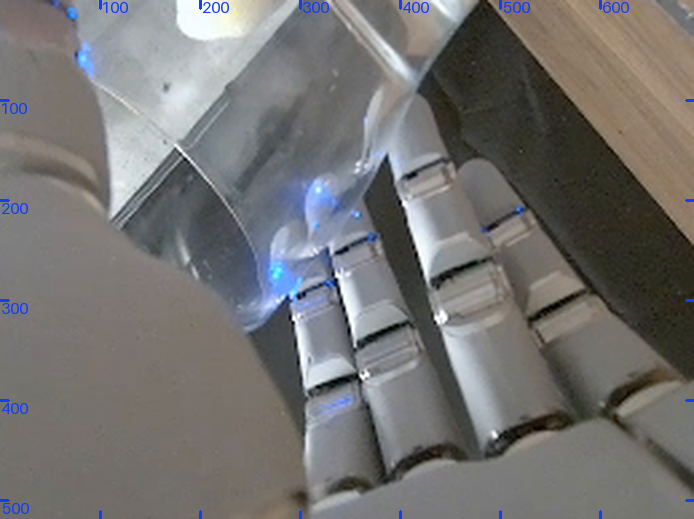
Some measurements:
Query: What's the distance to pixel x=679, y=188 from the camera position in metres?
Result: 0.458
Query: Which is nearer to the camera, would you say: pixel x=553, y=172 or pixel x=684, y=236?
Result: pixel x=684, y=236
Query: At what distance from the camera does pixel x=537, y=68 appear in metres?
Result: 0.658
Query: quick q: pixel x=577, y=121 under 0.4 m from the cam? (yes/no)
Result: No.
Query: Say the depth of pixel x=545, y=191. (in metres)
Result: 0.593
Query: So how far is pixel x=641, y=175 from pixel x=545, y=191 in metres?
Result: 0.089
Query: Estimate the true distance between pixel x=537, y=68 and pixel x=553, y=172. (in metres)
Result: 0.124
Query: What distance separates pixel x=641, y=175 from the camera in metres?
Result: 0.531
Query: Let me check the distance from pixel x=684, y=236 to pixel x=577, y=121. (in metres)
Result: 0.154
